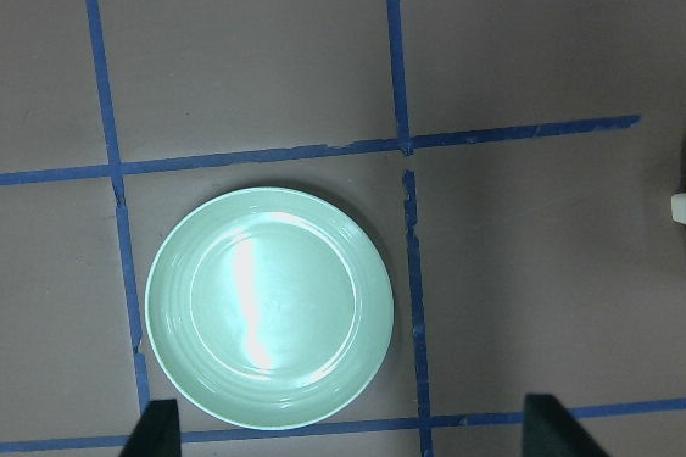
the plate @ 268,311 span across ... 0.208 m
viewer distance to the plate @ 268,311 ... 0.483 m
